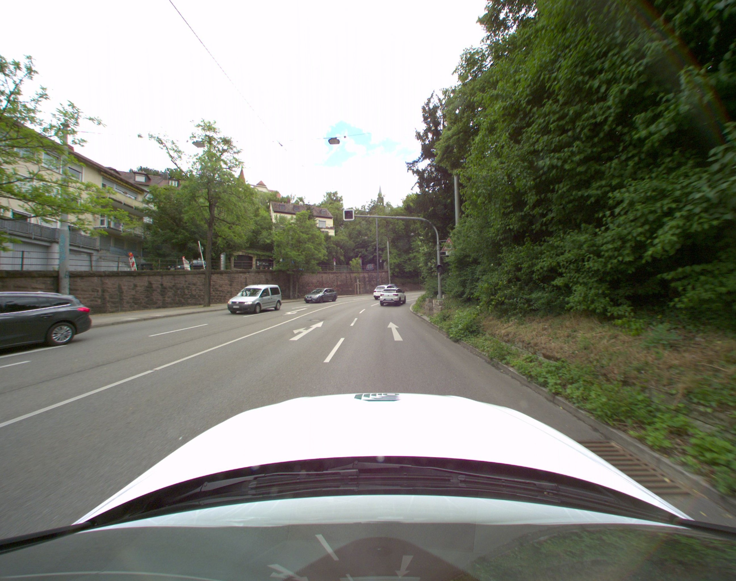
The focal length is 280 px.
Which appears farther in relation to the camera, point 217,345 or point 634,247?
point 217,345

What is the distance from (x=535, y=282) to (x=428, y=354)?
3.21 meters

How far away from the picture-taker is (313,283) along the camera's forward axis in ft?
127

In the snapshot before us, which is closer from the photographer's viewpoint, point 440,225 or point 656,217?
point 656,217

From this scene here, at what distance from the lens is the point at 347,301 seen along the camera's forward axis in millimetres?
29072

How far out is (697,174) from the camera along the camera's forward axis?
3054mm

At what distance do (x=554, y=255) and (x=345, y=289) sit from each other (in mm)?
38921

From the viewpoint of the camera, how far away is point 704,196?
2.81 meters

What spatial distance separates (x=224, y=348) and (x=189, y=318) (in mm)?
8964

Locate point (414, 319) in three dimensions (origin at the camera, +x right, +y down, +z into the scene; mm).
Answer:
(2173, 1591, 14391)

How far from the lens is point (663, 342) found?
3.55 meters

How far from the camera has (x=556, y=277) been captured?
18.4ft

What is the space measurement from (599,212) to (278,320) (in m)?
13.0

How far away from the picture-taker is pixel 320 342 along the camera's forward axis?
824 cm

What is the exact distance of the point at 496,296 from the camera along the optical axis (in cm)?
725

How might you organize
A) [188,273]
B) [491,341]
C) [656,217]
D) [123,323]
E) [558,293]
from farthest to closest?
[188,273] → [123,323] → [491,341] → [558,293] → [656,217]

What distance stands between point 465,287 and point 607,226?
24.8 ft

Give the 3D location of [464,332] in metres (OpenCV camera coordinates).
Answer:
(2.66, 1.25, 8.06)

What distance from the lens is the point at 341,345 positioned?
7726 millimetres

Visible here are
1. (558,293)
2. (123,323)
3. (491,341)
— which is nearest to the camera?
(558,293)

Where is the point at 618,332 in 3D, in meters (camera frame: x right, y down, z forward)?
(3.75, 0.66, 4.20)

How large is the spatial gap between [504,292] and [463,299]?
4.75m

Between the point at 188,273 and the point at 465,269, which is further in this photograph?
the point at 188,273
